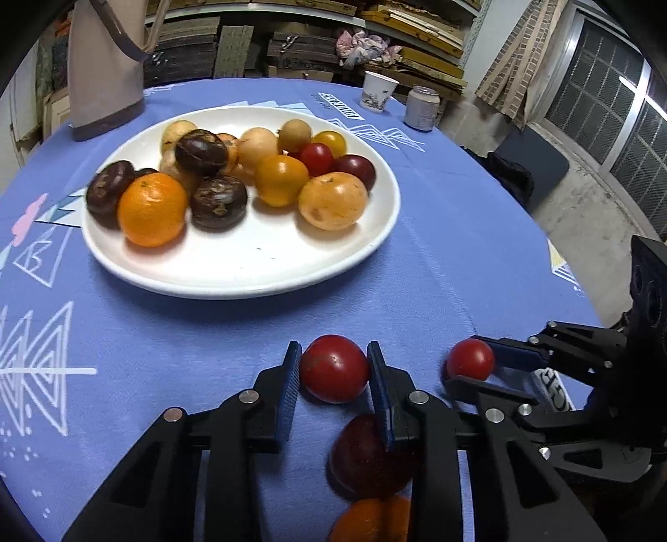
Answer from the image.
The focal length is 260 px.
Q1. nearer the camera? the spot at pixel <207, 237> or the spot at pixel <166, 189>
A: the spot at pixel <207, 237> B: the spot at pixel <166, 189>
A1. B

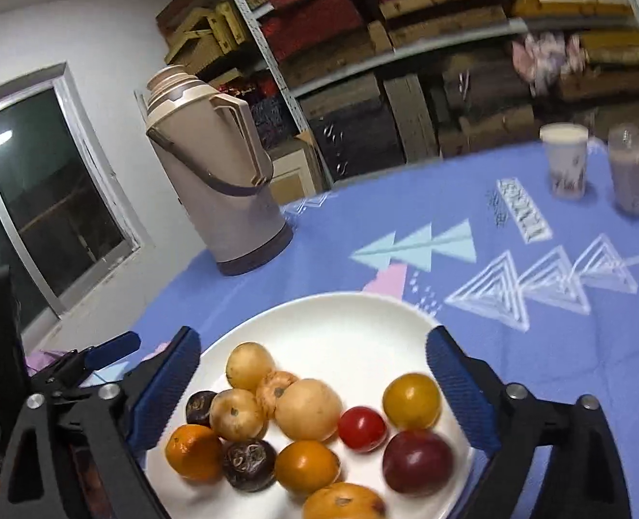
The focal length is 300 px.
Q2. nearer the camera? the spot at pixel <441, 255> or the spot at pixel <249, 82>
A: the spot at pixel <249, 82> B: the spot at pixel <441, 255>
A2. B

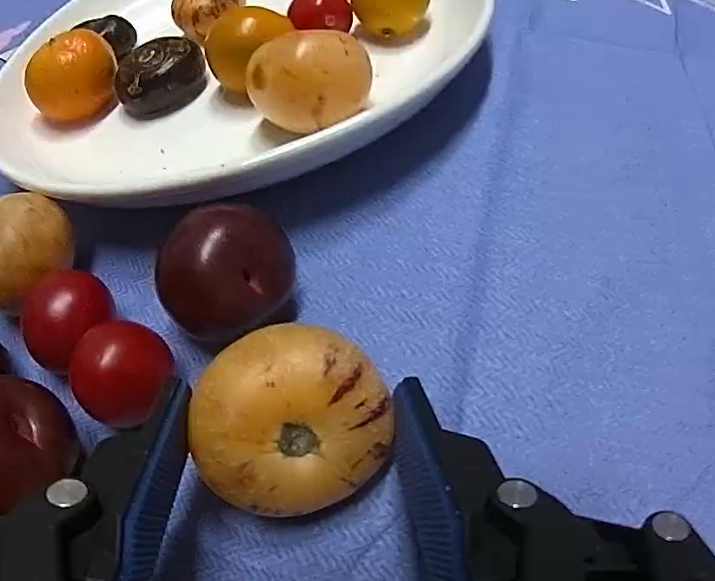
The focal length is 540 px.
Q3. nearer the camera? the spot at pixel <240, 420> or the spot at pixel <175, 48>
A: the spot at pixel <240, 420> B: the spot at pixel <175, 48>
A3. A

